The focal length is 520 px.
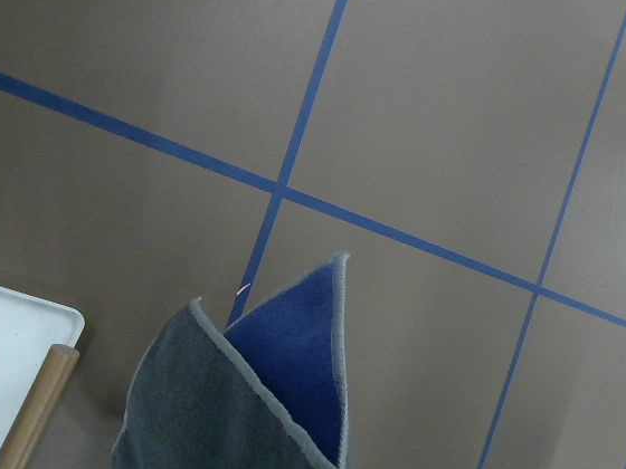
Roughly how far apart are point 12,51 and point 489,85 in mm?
440

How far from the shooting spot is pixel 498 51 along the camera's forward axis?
0.549 meters

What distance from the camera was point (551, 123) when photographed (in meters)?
0.616

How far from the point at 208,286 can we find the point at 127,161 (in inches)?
4.57

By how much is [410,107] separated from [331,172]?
109mm

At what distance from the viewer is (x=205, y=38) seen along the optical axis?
389 mm

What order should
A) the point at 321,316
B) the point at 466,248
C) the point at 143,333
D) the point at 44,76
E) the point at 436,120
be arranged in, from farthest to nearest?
1. the point at 466,248
2. the point at 436,120
3. the point at 143,333
4. the point at 44,76
5. the point at 321,316

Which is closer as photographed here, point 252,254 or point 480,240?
point 252,254

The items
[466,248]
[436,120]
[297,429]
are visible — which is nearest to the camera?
[297,429]

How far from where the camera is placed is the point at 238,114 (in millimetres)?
412

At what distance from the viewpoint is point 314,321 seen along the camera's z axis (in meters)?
0.223

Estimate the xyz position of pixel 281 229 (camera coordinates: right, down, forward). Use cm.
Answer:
(-2.7, -0.4, 44.9)

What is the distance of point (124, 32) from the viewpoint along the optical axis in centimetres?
36.0

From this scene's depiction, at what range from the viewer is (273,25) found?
414mm

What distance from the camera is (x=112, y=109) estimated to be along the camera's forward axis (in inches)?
14.36

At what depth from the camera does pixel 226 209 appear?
1.379ft

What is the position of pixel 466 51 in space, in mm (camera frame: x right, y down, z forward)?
(158, -188, 526)

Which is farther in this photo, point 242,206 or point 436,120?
point 436,120

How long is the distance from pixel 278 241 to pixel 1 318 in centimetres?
20.8

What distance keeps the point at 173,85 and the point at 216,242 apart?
12.5cm

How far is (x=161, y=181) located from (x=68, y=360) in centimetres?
15.6

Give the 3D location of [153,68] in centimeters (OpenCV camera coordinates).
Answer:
(-11.4, -11.9, 37.4)

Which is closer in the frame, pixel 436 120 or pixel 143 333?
pixel 143 333
